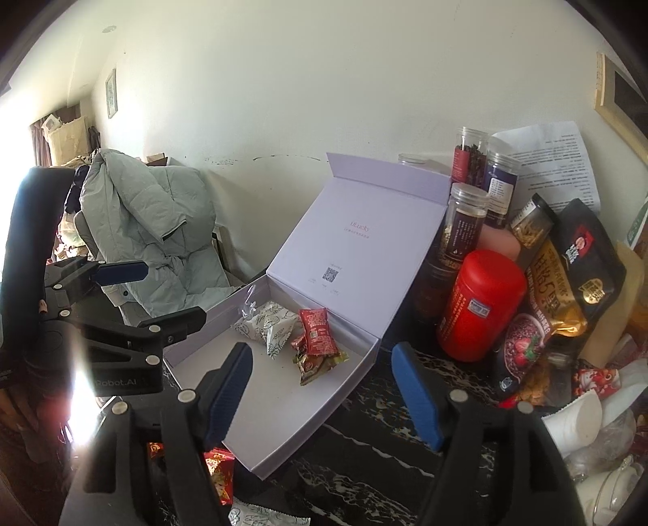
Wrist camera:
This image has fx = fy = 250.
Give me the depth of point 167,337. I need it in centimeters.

12.3

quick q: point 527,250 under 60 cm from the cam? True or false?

true

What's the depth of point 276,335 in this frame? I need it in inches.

13.0

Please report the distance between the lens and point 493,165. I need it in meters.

0.282

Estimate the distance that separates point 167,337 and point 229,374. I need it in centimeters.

6.6

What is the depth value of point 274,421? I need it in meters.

0.272

